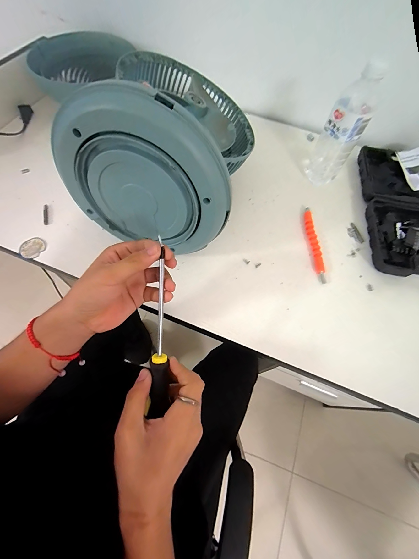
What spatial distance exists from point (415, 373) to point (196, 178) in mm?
429

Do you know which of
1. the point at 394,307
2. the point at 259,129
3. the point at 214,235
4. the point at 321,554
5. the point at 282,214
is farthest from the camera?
the point at 321,554

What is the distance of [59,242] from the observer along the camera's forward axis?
1.462 ft

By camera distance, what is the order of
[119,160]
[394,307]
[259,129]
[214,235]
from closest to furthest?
[119,160] < [214,235] < [394,307] < [259,129]

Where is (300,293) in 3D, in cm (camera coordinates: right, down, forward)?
(15.9, 2.5, 41.8)

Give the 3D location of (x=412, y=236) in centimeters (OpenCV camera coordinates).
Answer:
(38.2, -8.1, 45.1)

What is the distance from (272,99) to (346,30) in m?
0.177

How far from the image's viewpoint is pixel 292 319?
398 millimetres

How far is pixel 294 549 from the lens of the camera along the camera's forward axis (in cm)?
87.4

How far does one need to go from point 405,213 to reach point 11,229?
0.770 metres

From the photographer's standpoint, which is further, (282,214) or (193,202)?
(282,214)

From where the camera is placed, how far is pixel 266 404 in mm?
1037

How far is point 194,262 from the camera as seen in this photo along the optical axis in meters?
0.437

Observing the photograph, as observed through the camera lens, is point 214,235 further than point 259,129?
No

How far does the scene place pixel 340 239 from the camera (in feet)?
1.562

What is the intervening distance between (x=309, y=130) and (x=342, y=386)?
24.00 inches

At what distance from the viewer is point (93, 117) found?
25.5 cm

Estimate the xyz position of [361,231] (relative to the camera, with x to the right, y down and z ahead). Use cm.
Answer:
(30.5, -9.6, 48.1)

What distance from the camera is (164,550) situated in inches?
9.90

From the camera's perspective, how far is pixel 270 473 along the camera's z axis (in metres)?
0.887

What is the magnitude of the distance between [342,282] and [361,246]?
97 millimetres

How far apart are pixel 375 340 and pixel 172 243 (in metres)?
0.366

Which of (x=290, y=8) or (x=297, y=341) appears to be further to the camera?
(x=290, y=8)
